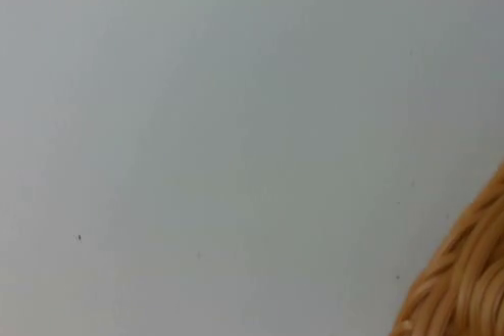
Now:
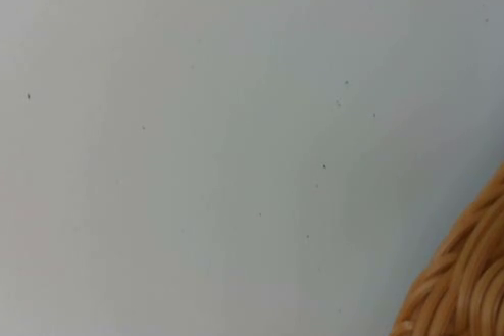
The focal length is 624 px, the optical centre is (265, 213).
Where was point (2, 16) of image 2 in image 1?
[53, 162]
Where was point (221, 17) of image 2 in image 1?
[275, 138]
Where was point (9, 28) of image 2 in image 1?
[61, 172]
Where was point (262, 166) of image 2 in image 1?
[332, 287]
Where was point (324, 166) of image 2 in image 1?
[401, 281]
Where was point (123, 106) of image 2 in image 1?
[179, 238]
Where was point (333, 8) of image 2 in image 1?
[391, 115]
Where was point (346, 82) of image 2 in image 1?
[414, 188]
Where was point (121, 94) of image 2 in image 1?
[176, 226]
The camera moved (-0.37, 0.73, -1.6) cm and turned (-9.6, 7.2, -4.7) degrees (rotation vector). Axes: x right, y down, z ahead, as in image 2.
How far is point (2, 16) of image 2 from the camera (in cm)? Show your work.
Same point in image 1: (53, 162)
Lens distortion: small
Corrected for the turn = (53, 162) rotated by (9.6, -7.2, 4.7) degrees = (-38, 26)
Shift in x = -38 - 2 = -40 px
Pixels from centre = -38 - 265 = -303 px
Depth = (focal length · move right - pixels from centre · move ahead) / shift = (624 · (-0.37) - (-303) · (-1.6)) / (-40) = (-230.88 - 484.8) / (-40) = -715.68 / (-40) = 17.9 cm
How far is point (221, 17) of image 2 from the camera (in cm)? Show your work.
Same point in image 1: (275, 138)
Lens distortion: small
Corrected for the turn = (275, 138) rotated by (9.6, -7.2, 4.7) degrees = (206, 26)
Shift in x = 206 - 221 = -15 px
Pixels from centre = 206 - 265 = -59 px
Depth = (focal length · move right - pixels from centre · move ahead) / shift = (624 · (-0.37) - (-59) · (-1.6)) / (-15) = (-230.88 - 94.4) / (-15) = -325.28 / (-15) = 21.7 cm
